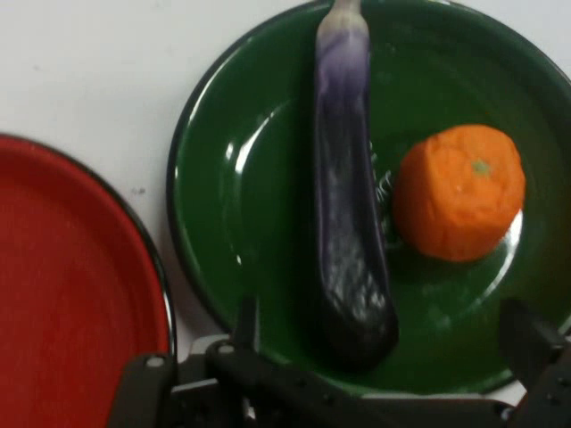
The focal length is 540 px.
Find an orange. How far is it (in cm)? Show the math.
Location: (459, 192)
Edges: (459, 126), (459, 261)
Size in the image = 261 - 126 = 135 px
True size ≈ 6.8 cm
Distance = focal length × true size / size in the image = 540 × 6.8 / 135 = 27.2 cm
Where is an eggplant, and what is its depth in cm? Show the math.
Location: (349, 223)
Edges: (314, 187), (374, 182)
Size in the image = √((374 - 314)² + (187 - 182)²) = 60 px
True size ≈ 2.9 cm
Distance = focal length × true size / size in the image = 540 × 2.9 / 60 = 26.1 cm
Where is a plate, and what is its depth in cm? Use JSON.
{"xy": [242, 178], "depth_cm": 30.1}
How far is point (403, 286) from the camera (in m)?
0.282
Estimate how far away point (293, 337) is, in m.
0.271
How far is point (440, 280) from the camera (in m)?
0.283
